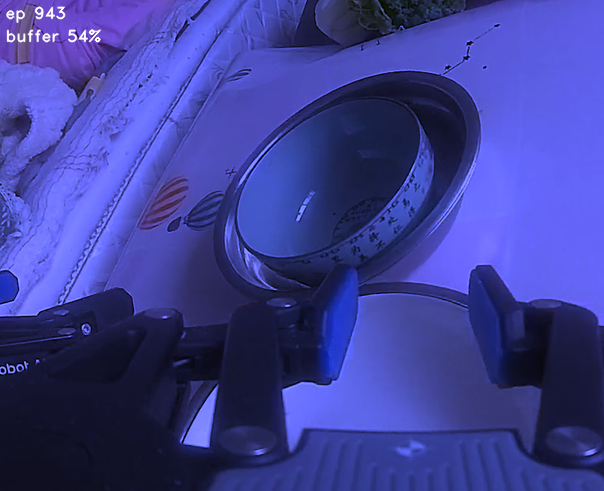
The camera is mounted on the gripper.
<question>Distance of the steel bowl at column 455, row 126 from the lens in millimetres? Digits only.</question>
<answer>284</answer>
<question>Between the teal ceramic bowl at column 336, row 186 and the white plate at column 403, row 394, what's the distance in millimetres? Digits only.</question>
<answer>147</answer>
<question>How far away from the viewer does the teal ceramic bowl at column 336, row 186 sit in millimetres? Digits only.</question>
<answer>339</answer>
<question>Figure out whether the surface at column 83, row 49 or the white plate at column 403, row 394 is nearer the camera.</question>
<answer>white plate at column 403, row 394</answer>
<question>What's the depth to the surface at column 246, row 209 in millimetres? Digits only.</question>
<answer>317</answer>
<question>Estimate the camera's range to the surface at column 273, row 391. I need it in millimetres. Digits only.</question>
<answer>73</answer>
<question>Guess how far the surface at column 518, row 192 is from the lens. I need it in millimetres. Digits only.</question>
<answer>283</answer>
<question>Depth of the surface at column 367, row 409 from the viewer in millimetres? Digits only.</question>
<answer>244</answer>
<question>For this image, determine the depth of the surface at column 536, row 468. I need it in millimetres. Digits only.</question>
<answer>53</answer>
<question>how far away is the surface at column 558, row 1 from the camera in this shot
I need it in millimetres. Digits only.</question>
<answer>359</answer>
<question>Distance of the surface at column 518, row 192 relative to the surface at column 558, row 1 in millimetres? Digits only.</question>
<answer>189</answer>
